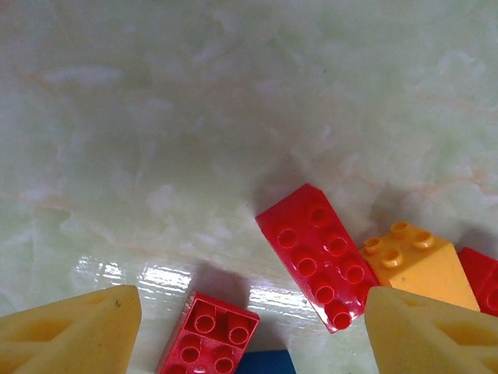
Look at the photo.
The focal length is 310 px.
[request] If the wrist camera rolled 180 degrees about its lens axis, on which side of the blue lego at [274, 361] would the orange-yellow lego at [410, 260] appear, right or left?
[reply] left
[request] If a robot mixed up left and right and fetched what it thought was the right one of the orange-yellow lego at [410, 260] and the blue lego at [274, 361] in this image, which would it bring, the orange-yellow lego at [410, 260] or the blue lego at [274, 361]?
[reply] the blue lego
